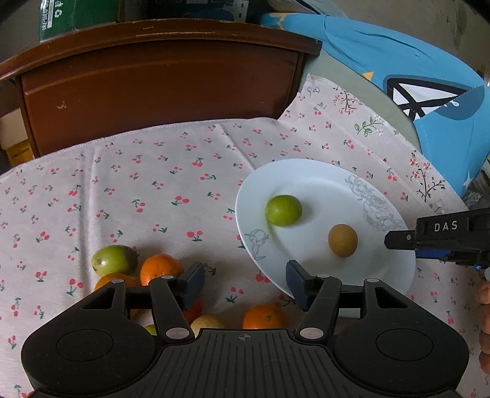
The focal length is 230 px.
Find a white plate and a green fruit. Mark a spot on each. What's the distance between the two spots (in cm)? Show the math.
White plate: at (332, 195), depth ≈ 25.4 cm
Green fruit: at (283, 210), depth ≈ 20.1 cm
Difference in the image plane ≈ 7.1 cm
Depth difference = 25.4 - 20.1 = 5.3 cm
Straight-line distance = √(difference in the image plane² + depth difference²) = √(7.1² + 5.3²) = 8.9 cm
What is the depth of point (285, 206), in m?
0.202
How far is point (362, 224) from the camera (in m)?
0.229
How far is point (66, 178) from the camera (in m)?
0.213
